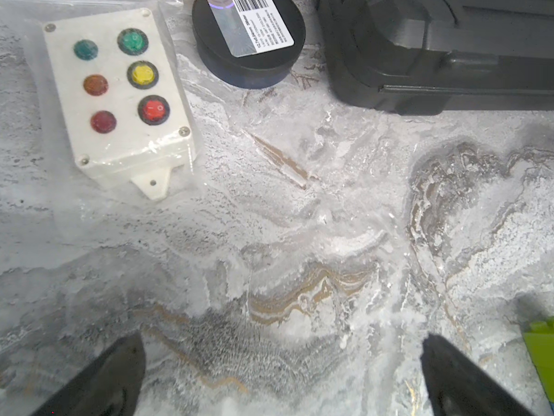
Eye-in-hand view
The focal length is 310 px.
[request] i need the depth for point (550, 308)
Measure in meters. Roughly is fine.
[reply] 0.22m
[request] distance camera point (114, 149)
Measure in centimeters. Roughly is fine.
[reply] 16cm
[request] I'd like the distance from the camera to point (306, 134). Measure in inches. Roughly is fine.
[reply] 9in
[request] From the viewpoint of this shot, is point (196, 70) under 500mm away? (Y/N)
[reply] Y
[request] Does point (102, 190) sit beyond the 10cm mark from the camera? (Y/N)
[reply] Y
